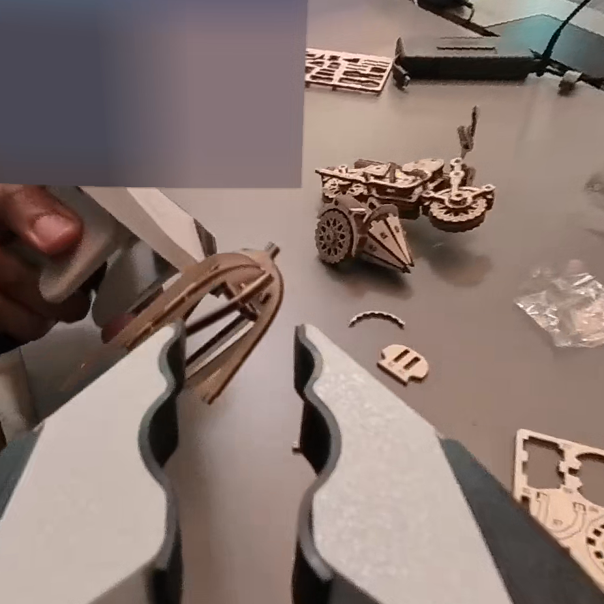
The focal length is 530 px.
Question: Is the built wooden motorcycle at (396, 209) nearer to the point the photo was taken from than the small slotted disc at (403, 362)?
1) Yes
2) No
Answer: 2

Question: How far apart are the small slotted disc at (403, 362) and the built wooden motorcycle at (396, 209) in real space, point to point?
1) 5.9 cm
2) 10.7 cm
Answer: 2

Question: Check whether point (396, 424) lies at a greater depth than the plastic bag at (578, 309).
1) Yes
2) No
Answer: 2

